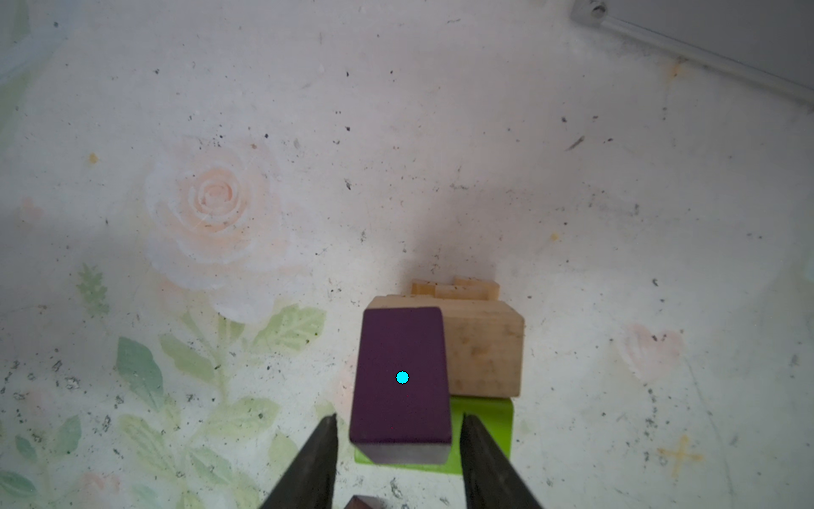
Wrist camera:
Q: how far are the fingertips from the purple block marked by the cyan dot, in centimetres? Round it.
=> 2
